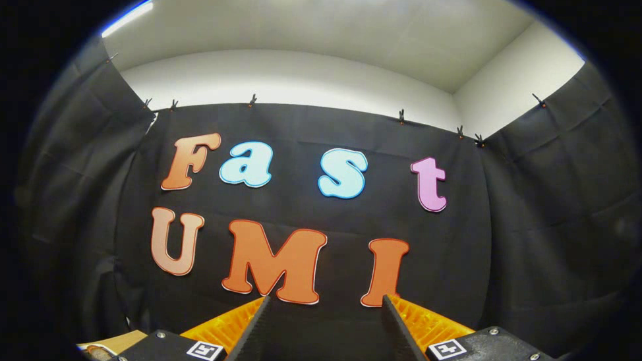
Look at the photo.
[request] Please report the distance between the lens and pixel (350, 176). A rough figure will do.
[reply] It's roughly 87 cm from the lens.
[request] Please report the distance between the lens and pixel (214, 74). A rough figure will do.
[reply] It's roughly 166 cm from the lens.
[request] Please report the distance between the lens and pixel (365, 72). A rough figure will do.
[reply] It's roughly 199 cm from the lens.
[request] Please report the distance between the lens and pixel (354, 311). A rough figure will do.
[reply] It's roughly 62 cm from the lens.
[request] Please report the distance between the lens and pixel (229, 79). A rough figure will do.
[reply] It's roughly 164 cm from the lens.
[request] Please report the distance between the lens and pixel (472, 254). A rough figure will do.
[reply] It's roughly 74 cm from the lens.
